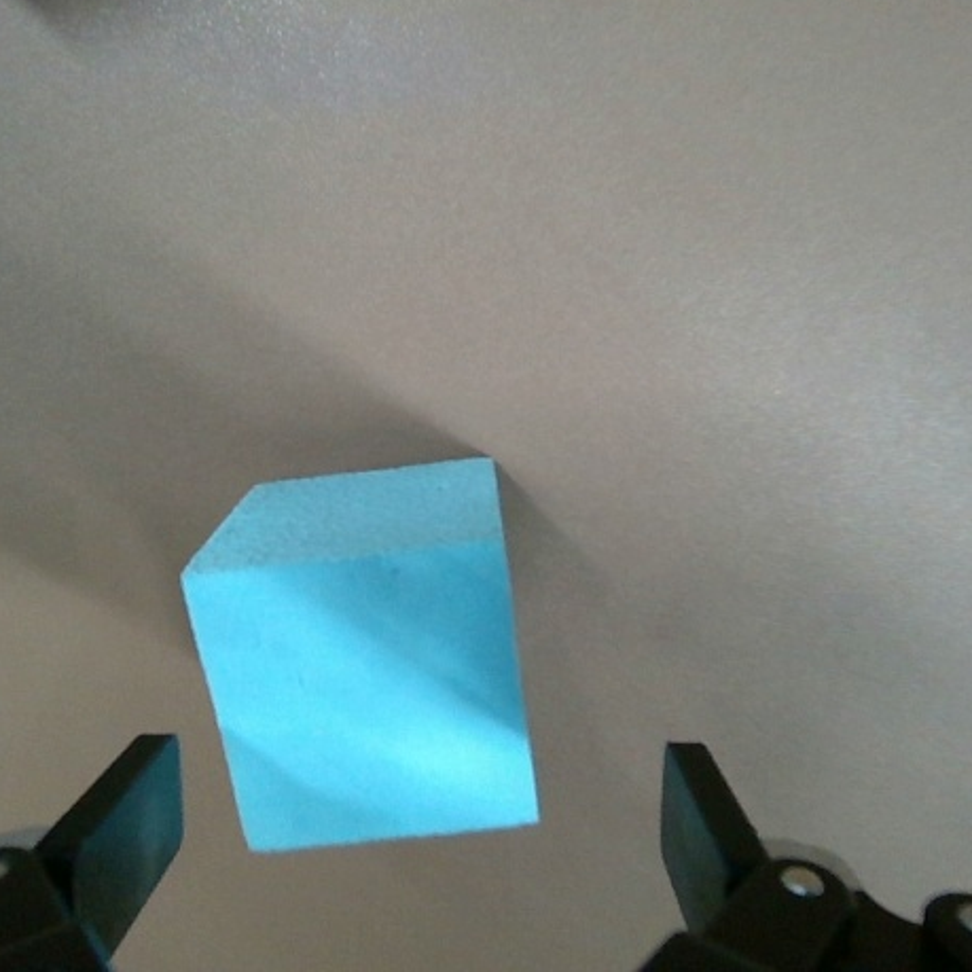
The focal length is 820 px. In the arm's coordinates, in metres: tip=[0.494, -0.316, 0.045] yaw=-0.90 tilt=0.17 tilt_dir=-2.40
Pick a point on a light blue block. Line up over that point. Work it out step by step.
Light blue block: at (367, 666)
Where the gripper would land: (423, 783)
Gap right in the picture ~ -0.009 m
Gap up in the picture ~ 0.029 m
Picture right, in the arm's axes = (cos(yaw), sin(yaw)) = (cos(-0.90), sin(-0.90)) = (0.622, -0.783)
Picture up, in the arm's axes = (-sin(yaw), cos(yaw)) = (0.783, 0.622)
Move = gap right * picture right + gap up * picture up = -0.009 * (0.622, -0.783) + 0.029 * (0.783, 0.622) = (0.017, 0.025) m
Goal = tip + move = (0.494, -0.316) + (0.017, 0.025) = (0.511, -0.291) m
Distance to move = sqrt(0.017**2 + 0.025**2) = 0.030 m
Lined up already (within 0.02 m)? 0.030 >= 0.02, so no
